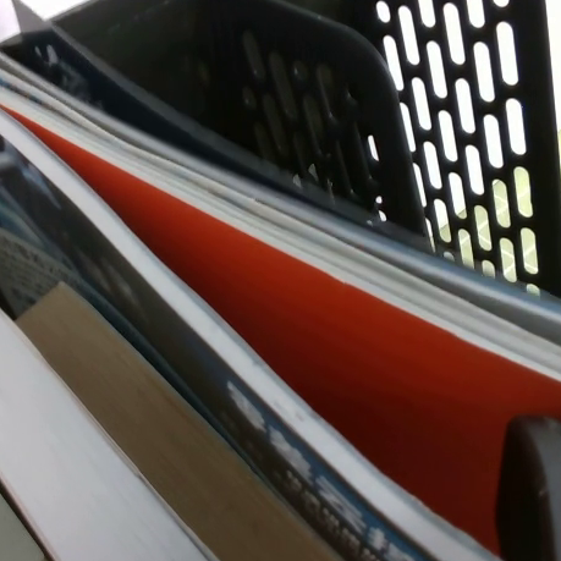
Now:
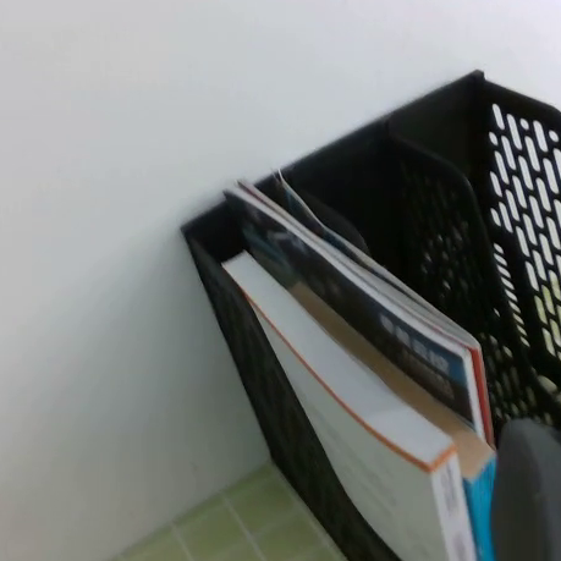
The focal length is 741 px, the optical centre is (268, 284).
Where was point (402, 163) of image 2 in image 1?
[247, 37]
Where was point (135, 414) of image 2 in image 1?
out of view
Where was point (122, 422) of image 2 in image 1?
out of view
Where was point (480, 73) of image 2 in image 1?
out of view
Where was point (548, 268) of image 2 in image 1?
[453, 230]
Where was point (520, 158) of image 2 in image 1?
[429, 46]
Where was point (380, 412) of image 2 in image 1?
out of view
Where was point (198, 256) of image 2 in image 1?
out of view
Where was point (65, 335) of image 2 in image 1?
out of view
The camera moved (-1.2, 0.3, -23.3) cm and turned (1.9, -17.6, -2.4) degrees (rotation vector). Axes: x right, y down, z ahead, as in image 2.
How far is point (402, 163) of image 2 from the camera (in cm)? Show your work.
Same point in image 1: (247, 37)
Lens distortion: small
With the camera's turn undone = (247, 37) rotated by (-1.9, 17.6, 2.4) degrees = (490, 59)
Parallax in y = 59 − 163 = -104 px
Pixels from centre = 59 − 284 = -225 px
Depth = (focal length × move down − pixels from centre × move ahead) / parallax = (741 × 0.3 − (-225) × (-23.3)) / (-104) = (222.3 − 5242.5) / (-104) = -5020.2 / (-104) = 48.3 cm
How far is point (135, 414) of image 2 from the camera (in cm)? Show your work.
Same point in image 1: out of view, so can't triangulate
Depth ≈ 55.9 cm
